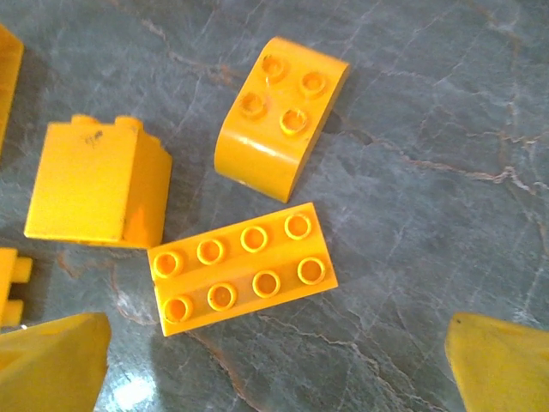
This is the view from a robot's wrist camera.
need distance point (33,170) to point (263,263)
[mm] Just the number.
108
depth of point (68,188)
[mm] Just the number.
106
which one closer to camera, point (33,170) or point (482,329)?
point (482,329)
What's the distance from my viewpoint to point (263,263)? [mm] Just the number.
118
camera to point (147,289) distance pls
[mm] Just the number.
129
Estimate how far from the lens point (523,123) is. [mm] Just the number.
135
